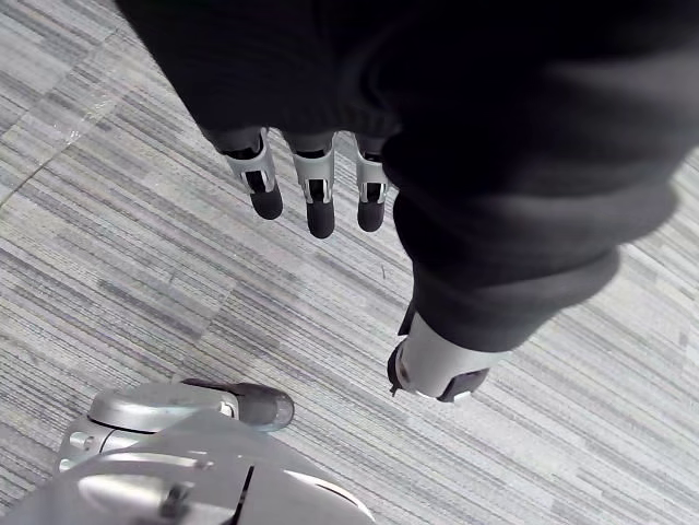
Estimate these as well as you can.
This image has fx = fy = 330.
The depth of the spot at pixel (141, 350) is 0.530 m.
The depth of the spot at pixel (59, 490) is 0.126 m.
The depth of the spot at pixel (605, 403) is 0.694 m.
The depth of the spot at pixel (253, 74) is 0.075 m.
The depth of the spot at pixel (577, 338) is 0.721 m.
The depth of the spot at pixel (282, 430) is 0.540 m.
